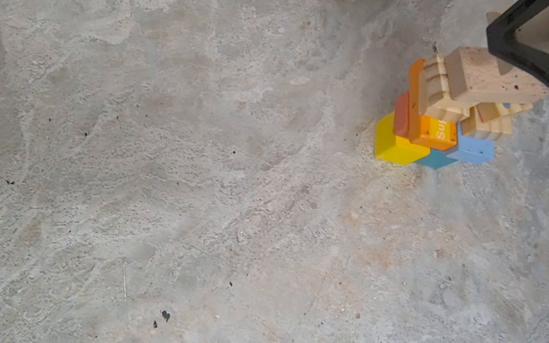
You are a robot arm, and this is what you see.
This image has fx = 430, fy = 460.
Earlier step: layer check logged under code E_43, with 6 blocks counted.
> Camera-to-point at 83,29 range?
about 31.1 centimeters
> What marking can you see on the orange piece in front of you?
Pale yellow lettering
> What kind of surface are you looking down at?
A rough, mottled grey floor, like concrete
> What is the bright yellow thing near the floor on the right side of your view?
It is a yellow block.
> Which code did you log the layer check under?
E_43
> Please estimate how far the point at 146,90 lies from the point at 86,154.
about 6.4 centimeters
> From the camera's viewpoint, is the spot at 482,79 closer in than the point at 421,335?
yep
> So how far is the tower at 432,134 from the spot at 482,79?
about 4.8 centimeters
